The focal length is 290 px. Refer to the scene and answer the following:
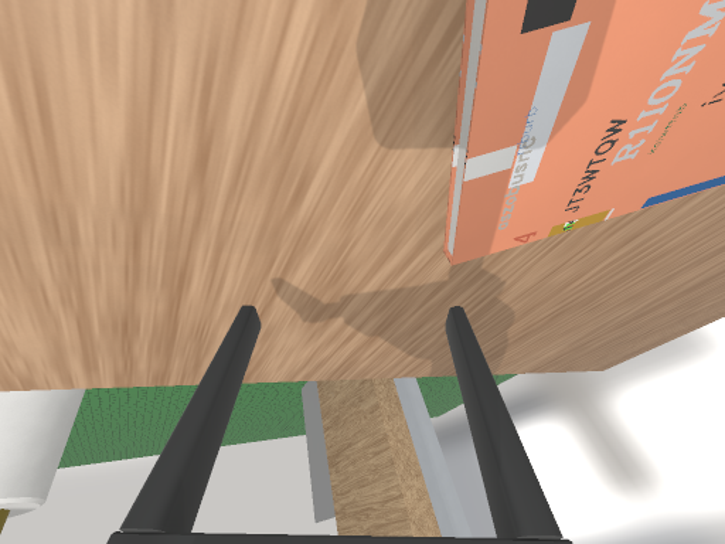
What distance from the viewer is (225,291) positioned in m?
0.14

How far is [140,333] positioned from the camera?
0.500 ft

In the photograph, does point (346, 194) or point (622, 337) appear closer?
point (346, 194)

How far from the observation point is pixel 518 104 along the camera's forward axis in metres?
0.09

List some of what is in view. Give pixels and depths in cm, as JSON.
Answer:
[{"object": "book", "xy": [581, 115], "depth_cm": 10.1}]

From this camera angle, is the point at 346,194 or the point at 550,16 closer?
the point at 550,16

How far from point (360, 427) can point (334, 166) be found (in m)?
1.54

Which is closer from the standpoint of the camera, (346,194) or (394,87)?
(394,87)

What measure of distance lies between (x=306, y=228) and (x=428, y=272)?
8.2 cm

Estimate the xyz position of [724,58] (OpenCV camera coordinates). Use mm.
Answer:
(122, -72, 98)

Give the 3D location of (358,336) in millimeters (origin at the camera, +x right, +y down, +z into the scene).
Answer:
(-3, 48, 214)

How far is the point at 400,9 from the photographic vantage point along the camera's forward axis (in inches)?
3.01

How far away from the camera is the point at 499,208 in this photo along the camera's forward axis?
128mm

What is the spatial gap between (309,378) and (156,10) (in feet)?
0.80

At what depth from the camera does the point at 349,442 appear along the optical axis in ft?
4.86

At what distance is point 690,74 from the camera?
0.325ft

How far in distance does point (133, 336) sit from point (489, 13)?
19.9 cm

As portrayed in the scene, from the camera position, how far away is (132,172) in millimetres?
91
